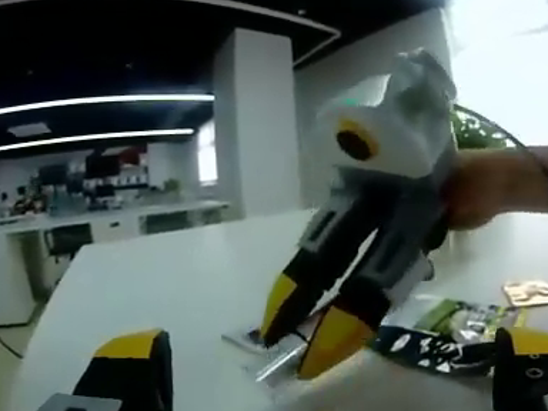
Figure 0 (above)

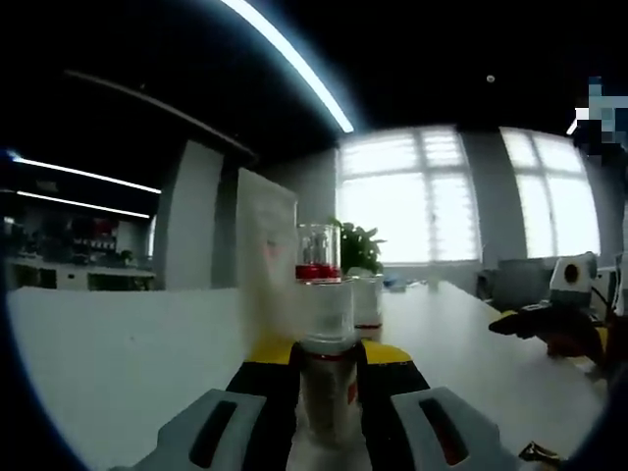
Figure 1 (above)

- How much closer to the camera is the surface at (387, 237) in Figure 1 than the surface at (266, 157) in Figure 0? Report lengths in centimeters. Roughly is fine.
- 75 centimeters
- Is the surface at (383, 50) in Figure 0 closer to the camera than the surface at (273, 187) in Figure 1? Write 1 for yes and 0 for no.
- 0
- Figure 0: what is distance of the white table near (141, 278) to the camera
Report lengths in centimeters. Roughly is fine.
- 49 centimeters
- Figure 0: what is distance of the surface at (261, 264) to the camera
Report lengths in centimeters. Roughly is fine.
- 53 centimeters
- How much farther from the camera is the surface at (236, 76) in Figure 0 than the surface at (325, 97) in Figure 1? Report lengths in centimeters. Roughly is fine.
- 124 centimeters
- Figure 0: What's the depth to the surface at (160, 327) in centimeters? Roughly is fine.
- 30 centimeters
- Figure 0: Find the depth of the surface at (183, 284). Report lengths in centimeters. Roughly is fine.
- 45 centimeters
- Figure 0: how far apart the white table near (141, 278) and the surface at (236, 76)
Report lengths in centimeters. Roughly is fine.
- 281 centimeters
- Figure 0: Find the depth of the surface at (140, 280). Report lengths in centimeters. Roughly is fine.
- 49 centimeters
